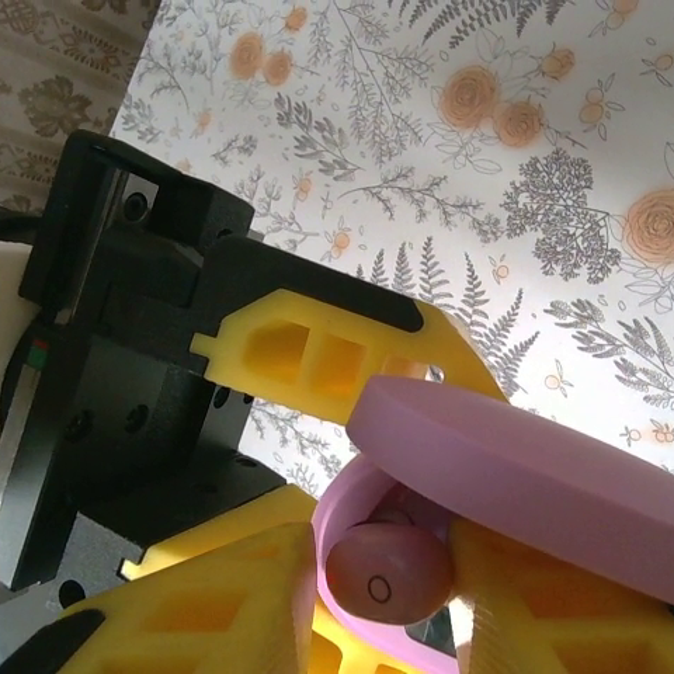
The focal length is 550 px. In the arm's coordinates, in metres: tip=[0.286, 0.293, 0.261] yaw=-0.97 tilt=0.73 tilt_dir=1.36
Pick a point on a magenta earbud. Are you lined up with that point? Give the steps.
Magenta earbud: pixel (386, 569)
Where the gripper would land if lowered vertically: (383, 545)
Gap right in the image: about 0.004 m
Gap up in the image: about -0.001 m
Image right, in the arm's axes = (cos(yaw), sin(yaw)) = (cos(-0.97), sin(-0.97)) = (0.565, -0.825)
Image up, in the arm's axes = (-sin(yaw), cos(yaw)) = (0.825, 0.565)
Move = gap right * image right + gap up * image up = 0.004 * (0.565, -0.825) + (-0.001) * (0.825, 0.565) = (0.001, -0.004) m
Target = tip + move = (0.286, 0.293) + (0.001, -0.004) = (0.287, 0.289) m
Distance to move = sqrt(0.001^2 + (-0.004)^2) = 0.004 m
Lined up (within 0.02 m)? 0.004 < 0.02, so yes
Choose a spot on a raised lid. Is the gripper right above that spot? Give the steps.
Raised lid: pixel (583, 492)
Where the gripper would land if lowered vertically: (383, 545)
Gap right in the image: about 0.037 m
Gap up in the image: about 0.016 m
Image right, in the arm's axes = (cos(yaw), sin(yaw)) = (cos(-0.97), sin(-0.97)) = (0.565, -0.825)
Image up, in the arm's axes = (-sin(yaw), cos(yaw)) = (0.825, 0.565)
Move = gap right * image right + gap up * image up = 0.037 * (0.565, -0.825) + 0.016 * (0.825, 0.565) = (0.034, -0.021) m
Target = tip + move = (0.286, 0.293) + (0.034, -0.021) = (0.320, 0.272) m
Distance to move = sqrt(0.034^2 + (-0.021)^2) = 0.040 m
Lined up (within 0.02 m)? 0.040 >= 0.02, so no
